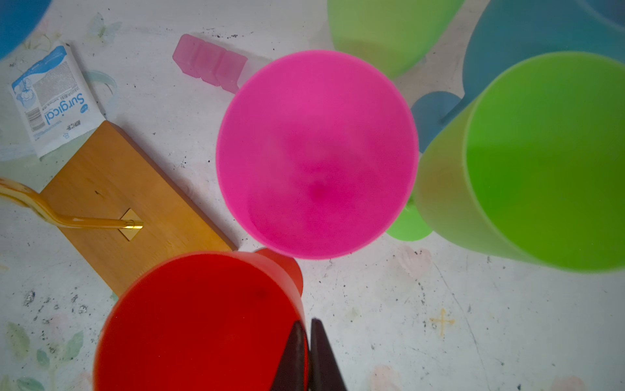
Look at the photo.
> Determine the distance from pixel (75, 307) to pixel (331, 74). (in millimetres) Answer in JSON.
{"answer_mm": 372}
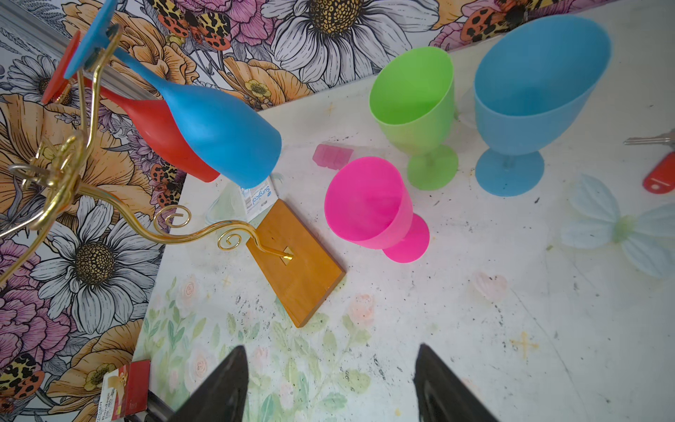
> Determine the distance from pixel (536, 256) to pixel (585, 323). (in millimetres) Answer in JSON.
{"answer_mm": 73}
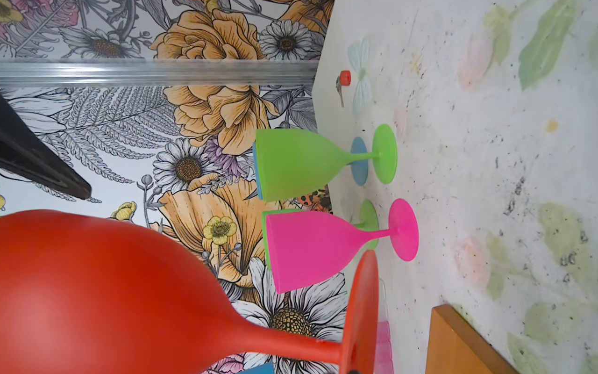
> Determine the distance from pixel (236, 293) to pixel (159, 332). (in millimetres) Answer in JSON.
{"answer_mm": 562}
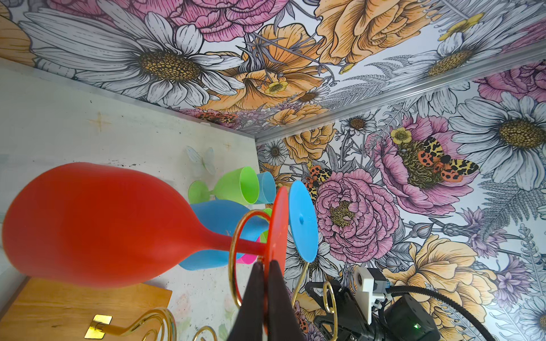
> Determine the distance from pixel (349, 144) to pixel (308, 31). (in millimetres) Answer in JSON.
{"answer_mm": 518}
